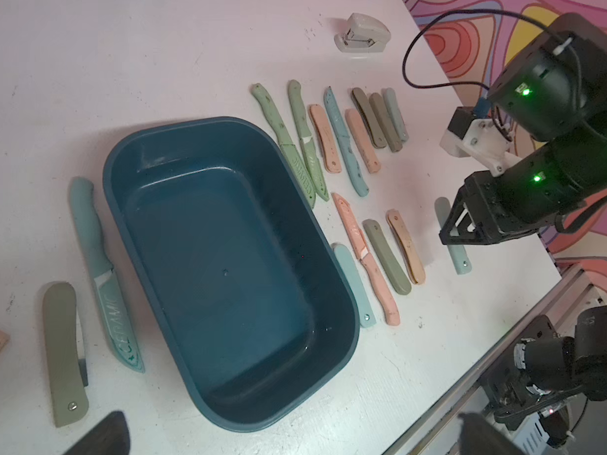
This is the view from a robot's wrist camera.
Input: From where the camera stands, is the storage box @ (x=230, y=269) or the pale teal folded fruit knife @ (x=458, y=256) closer?
Output: The storage box.
Input: If I drew a straight line from the point at (x=98, y=143) to the point at (x=126, y=110), how long would it be?
Output: 48 mm.
Input: If I'm looking through this camera, how far away is the point at (x=216, y=221)?
Output: 337 mm.
Input: Is the camera closer to the point at (x=27, y=378) than to the point at (x=98, y=143)? Answer yes or no.
Output: Yes.
Input: Find the depth of the point at (x=378, y=297).
Output: 396 mm.
Input: depth from camera for the point at (x=384, y=418)
Output: 345 mm.
Input: Let me check the distance from the storage box @ (x=230, y=269) to the pale teal folded fruit knife @ (x=458, y=256).
Output: 338 mm.
